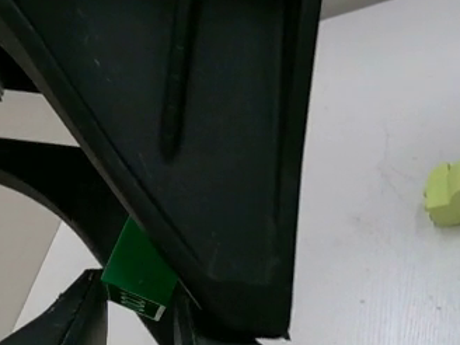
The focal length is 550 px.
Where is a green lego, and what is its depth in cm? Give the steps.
Pixel: (138, 278)
Edges: (110, 255), (175, 286)
Size in pixels = √((175 − 110)² + (286 − 255)²) = 72 px
True size ≈ 1.6 cm
Distance = focal length × true size ÷ size in pixels = 550 × 1.6 ÷ 72 = 12.2 cm
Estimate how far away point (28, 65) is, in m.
0.105
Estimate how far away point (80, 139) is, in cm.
10.3
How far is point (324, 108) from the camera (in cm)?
66.3
